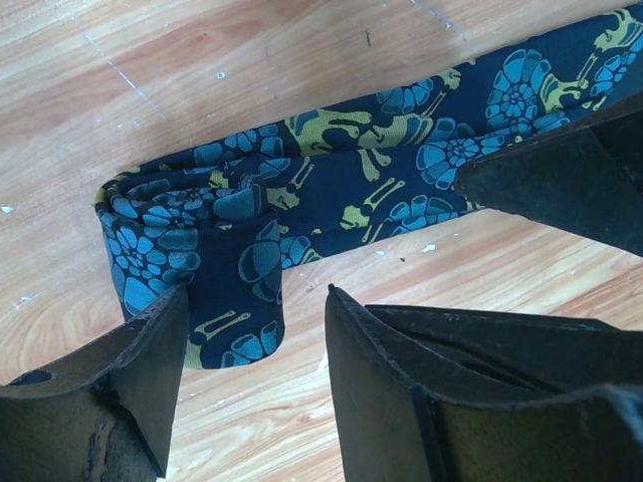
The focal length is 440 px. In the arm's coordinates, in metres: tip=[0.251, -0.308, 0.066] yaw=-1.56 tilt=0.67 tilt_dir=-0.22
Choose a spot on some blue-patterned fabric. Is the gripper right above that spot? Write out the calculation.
Blue-patterned fabric: pixel (326, 181)
Spot straight below the gripper: (256, 294)
Gap right in the image ≈ 0.036 m
Gap up in the image ≈ 0.035 m
Image right, in the arm's axes = (cos(yaw), sin(yaw)) = (cos(-1.56), sin(-1.56)) = (0.011, -1.000)
Image up, in the arm's axes = (-sin(yaw), cos(yaw)) = (1.000, 0.011)
Move = gap right × image right + gap up × image up = 0.036 × (0.011, -1.000) + 0.035 × (1.000, 0.011) = (0.035, -0.036) m
New position = tip + move = (0.251, -0.308) + (0.035, -0.036) = (0.286, -0.344) m
Length of the move = √(0.035² + (-0.036)²) = 0.050 m
Lined up (within 0.02 m)? 0.050 ≥ 0.02, so no
